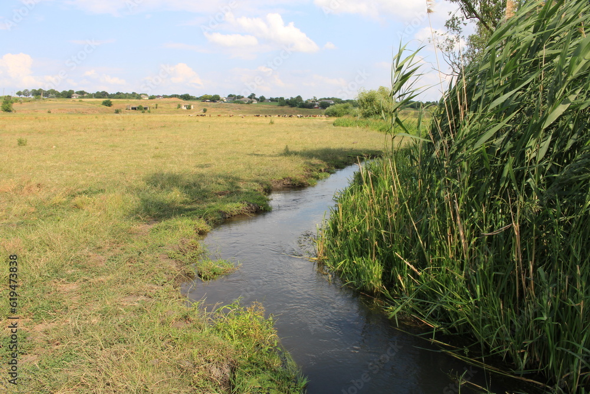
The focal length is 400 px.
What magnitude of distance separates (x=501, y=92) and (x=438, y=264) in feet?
6.44

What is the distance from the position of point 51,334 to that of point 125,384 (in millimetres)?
1180

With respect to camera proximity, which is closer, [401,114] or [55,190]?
[401,114]

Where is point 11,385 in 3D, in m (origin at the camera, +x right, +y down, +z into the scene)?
(-2.16, 1.43, 3.08)

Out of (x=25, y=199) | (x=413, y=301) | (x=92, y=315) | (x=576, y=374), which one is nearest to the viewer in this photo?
(x=576, y=374)

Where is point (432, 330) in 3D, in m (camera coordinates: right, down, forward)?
(1.59, 1.54, 4.66)

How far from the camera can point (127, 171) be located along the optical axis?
40.2 ft

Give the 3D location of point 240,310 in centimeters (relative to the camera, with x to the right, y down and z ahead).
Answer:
(-64, 132, 471)

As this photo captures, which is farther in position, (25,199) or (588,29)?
(25,199)

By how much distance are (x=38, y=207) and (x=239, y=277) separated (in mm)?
4638

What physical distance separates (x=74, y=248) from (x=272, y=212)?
4625 mm

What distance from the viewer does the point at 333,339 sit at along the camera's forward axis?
4.43m

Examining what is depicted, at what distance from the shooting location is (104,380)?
3.20 meters

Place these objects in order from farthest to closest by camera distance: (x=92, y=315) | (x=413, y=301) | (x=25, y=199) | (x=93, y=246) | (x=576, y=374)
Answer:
(x=25, y=199) → (x=93, y=246) → (x=413, y=301) → (x=92, y=315) → (x=576, y=374)

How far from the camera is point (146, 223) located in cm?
754

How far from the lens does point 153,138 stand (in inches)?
949

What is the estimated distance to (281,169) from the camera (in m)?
13.7

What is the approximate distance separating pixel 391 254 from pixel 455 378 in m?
1.93

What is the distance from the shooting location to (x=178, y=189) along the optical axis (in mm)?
10062

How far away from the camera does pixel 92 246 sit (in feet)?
19.9

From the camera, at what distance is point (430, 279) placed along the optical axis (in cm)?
455

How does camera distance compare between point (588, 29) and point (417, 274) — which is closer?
point (588, 29)

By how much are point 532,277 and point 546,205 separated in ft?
2.17
